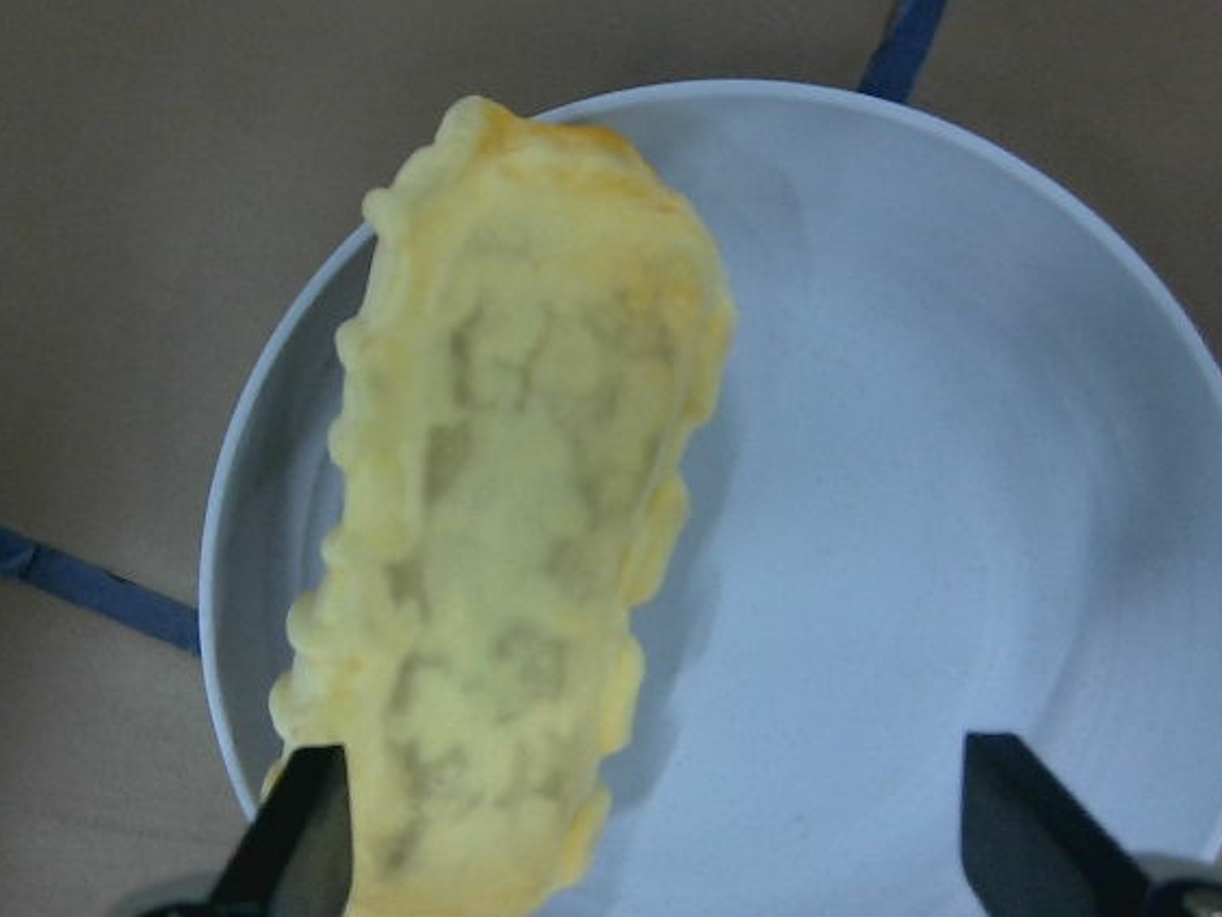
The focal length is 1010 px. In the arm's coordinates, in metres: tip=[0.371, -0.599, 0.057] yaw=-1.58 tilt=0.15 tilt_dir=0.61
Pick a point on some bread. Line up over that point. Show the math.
Bread: at (516, 530)
Spot straight below the gripper: (653, 668)
Offset right in the image ≈ -0.020 m
Offset up in the image ≈ 0.036 m
Image right, in the arm's axes = (cos(yaw), sin(yaw)) = (cos(-1.58), sin(-1.58)) = (-0.009, -1.000)
Image up, in the arm's axes = (-sin(yaw), cos(yaw)) = (1.000, -0.009)
Move = offset right × image right + offset up × image up = -0.020 × (-0.009, -1.000) + 0.036 × (1.000, -0.009) = (0.036, 0.020) m
New position = tip + move = (0.371, -0.599) + (0.036, 0.020) = (0.407, -0.579) m
Length of the move = √(0.036² + 0.020²) = 0.041 m
Lined up already (within 0.02 m)? 0.041 ≥ 0.02, so no
